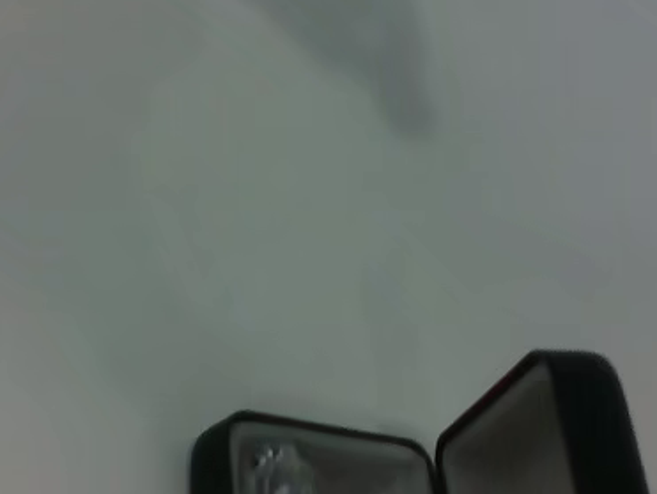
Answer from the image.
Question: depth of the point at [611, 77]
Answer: The camera is separated from the point at [611, 77] by 45.1 cm.

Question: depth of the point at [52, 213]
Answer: The camera is separated from the point at [52, 213] by 22.8 cm.

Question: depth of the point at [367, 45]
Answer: The camera is separated from the point at [367, 45] by 33.9 cm.

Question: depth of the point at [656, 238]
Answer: The camera is separated from the point at [656, 238] by 42.0 cm.

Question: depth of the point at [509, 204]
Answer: The camera is separated from the point at [509, 204] by 35.8 cm.

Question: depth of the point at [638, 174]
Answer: The camera is separated from the point at [638, 174] by 43.1 cm.

